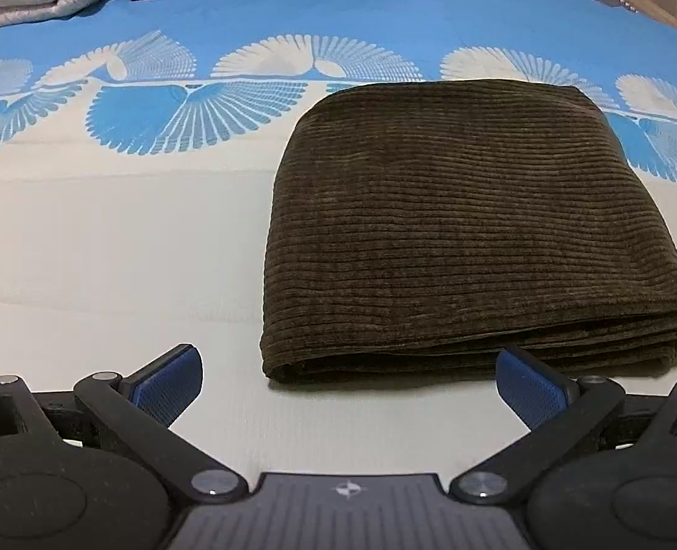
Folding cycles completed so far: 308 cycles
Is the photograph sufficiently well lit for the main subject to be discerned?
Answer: Yes, the lighting is adequate and the main subject is clearly visible.
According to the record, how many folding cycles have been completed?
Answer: 308 cycles
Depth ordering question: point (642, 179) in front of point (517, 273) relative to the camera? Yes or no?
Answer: No.
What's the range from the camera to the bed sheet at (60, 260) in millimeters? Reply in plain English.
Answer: It's roughly 333 millimetres from the lens.
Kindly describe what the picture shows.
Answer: The picture shows a dark brown, ribbed piece of fabric folded on a white sheet with a blue patterned border, with the two blue-padded fingers of a gripper in the foreground.
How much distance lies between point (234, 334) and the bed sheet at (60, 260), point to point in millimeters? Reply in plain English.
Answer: Looks like 175 millimetres.
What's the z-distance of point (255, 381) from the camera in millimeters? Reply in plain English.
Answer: That's 280 millimetres.
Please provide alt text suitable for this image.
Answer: A folded brown ribbed cloth lies on a white and blue patterned sheet in front of a two-fingered gripper.
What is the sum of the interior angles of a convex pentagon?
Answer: The interior angles of a convex pentagon sum to 540 degrees.
